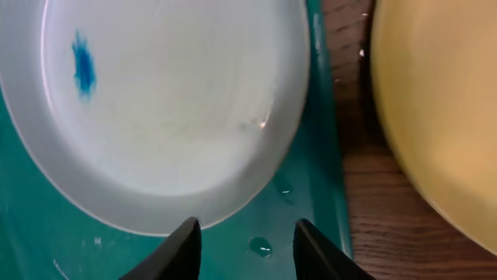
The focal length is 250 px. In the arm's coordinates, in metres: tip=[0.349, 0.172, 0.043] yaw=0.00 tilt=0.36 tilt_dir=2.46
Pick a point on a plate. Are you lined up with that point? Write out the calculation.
Plate: pixel (172, 101)
Where the gripper would land: (271, 184)
Offset right in the picture ≈ -0.057 m
Offset up in the picture ≈ 0.045 m
Picture right, in the arm's axes = (cos(yaw), sin(yaw)) = (cos(0.00), sin(0.00)) = (1.000, 0.000)
Picture up, in the arm's axes = (-sin(yaw), cos(yaw)) = (0.000, 1.000)
Move = offset right × picture right + offset up × picture up = -0.057 × (1.000, 0.000) + 0.045 × (0.000, 1.000) = (-0.057, 0.045) m
Target = tip + move = (0.349, 0.172) + (-0.057, 0.045) = (0.292, 0.217) m
Length of the move = √((-0.057)² + 0.045²) = 0.073 m
Lined up (within 0.02 m)? 0.073 ≥ 0.02, so no
